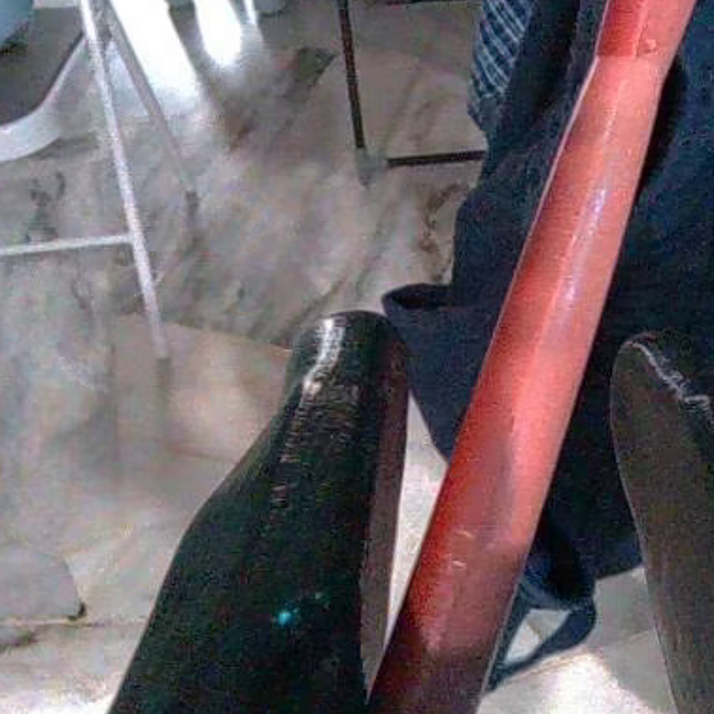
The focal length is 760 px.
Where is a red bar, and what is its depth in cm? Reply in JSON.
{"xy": [427, 688], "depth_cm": 7.8}
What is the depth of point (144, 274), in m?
1.100
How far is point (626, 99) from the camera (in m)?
0.100
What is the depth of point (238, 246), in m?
1.317
